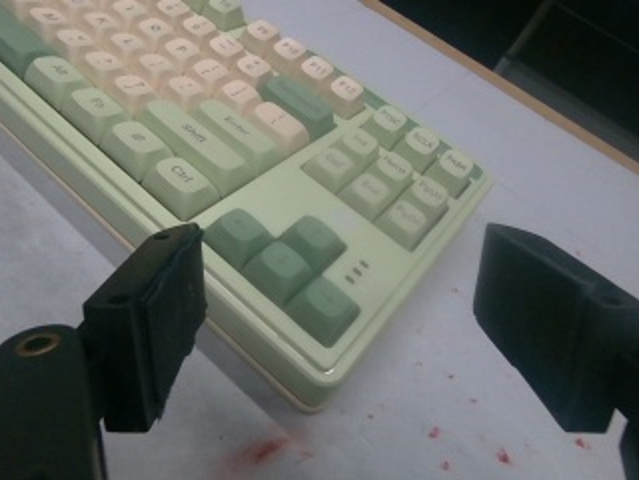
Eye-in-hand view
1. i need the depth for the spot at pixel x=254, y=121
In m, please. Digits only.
0.188
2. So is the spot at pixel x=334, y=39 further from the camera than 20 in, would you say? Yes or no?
No
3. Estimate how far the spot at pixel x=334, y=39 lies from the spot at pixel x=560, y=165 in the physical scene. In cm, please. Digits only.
20.0
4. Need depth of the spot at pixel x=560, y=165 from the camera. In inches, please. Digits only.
13.2
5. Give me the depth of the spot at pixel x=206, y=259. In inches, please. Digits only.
5.6
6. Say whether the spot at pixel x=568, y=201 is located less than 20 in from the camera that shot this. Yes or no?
Yes
